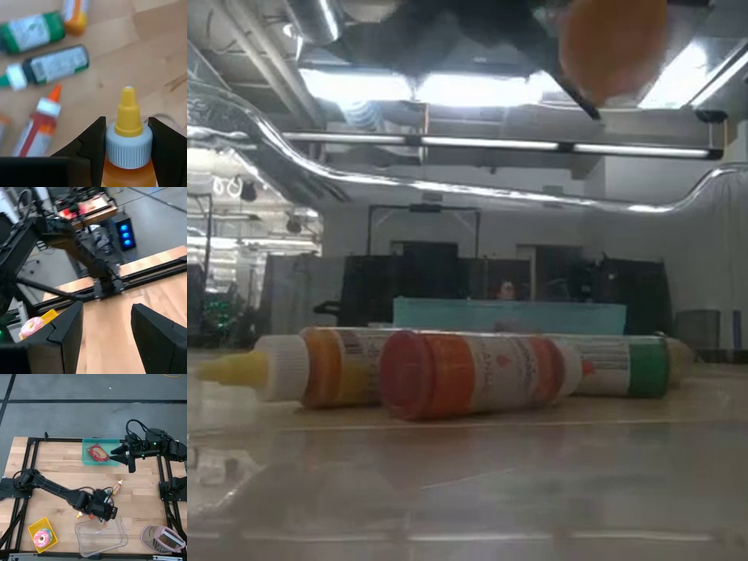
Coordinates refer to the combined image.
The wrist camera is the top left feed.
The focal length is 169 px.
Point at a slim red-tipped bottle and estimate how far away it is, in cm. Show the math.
Position in the image: (41, 119)
Endpoints: (30, 117), (54, 130)
Size in the image = sqrt((54 - 30)^2 + (130 - 117)^2) = 27 px
Actual size: about 3.2 cm
Depth = focal length * actual size / size in the image = 169 * 3.2 / 27 = 20.0 cm
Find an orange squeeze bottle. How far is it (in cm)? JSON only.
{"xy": [127, 140], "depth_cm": 8.3}
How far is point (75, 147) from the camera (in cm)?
6.5
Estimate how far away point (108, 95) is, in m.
0.272
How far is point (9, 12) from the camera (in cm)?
21.5
